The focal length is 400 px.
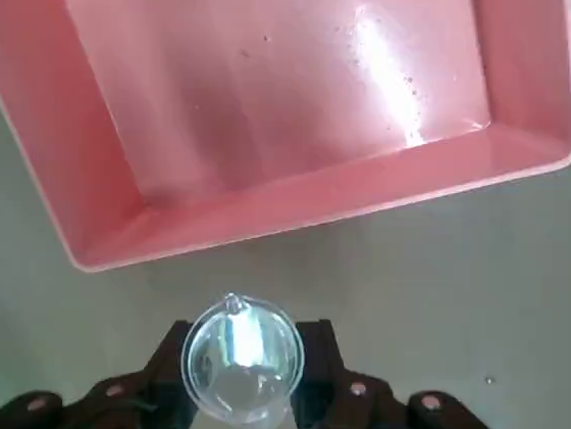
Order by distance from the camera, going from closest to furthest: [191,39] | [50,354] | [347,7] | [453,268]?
[347,7], [191,39], [453,268], [50,354]

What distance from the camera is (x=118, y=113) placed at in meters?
0.336

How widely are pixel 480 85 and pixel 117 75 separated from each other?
28.7cm

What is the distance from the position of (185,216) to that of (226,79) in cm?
11.6

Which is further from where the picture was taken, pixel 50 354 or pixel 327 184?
pixel 50 354

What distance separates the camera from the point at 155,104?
0.329 m

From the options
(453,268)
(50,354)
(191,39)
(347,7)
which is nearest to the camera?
(347,7)

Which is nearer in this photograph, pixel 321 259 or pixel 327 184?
pixel 327 184

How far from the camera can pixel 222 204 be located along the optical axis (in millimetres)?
326

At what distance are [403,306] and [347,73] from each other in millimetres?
209

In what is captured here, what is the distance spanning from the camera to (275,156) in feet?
1.082

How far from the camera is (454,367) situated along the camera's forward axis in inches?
14.70

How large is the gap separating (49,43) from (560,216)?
0.415 meters

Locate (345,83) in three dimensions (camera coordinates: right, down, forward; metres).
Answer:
(0.046, -0.101, 0.304)

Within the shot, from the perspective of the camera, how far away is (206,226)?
285 mm

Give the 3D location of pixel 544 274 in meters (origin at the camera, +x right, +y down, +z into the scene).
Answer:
(0.217, 0.050, 0.332)

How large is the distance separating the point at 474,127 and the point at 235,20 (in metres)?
0.200

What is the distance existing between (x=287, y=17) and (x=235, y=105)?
7.7 cm

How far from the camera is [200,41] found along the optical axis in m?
0.308

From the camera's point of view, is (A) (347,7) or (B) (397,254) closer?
(A) (347,7)

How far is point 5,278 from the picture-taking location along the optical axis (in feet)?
1.365

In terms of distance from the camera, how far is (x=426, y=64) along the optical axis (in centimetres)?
29.2

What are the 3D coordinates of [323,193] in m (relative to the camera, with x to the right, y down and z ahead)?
(0.027, -0.015, 0.277)
